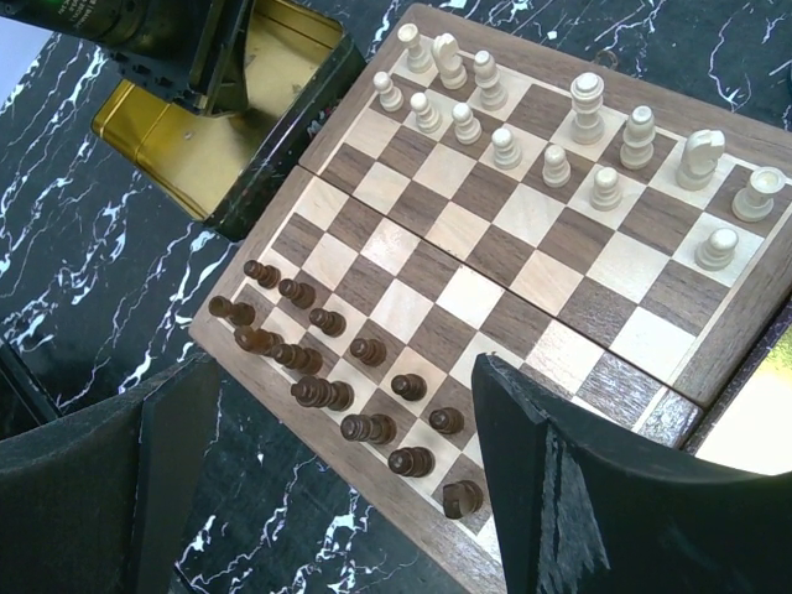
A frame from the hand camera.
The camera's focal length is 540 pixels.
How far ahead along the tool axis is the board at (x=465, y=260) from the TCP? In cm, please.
14 centimetres more.
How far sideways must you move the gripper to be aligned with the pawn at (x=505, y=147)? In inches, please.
Close to 3 inches to the right.
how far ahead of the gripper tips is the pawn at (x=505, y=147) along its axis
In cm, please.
Looks like 18 centimetres.
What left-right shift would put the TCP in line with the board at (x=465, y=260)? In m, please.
Roughly 0.07 metres to the right.
